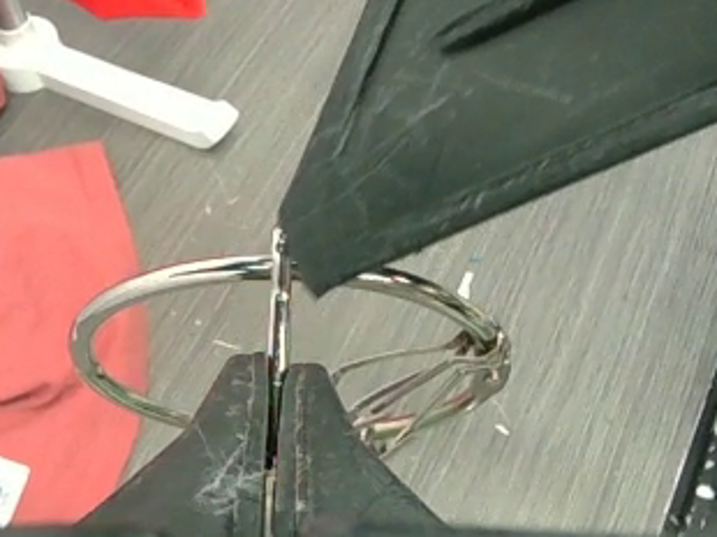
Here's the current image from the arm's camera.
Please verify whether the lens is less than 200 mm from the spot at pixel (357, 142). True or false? true
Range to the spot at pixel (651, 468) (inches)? 20.1
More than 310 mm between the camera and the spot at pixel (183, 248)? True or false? true
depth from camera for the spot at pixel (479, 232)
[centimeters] 59.6
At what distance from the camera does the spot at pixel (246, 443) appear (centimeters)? 10.3
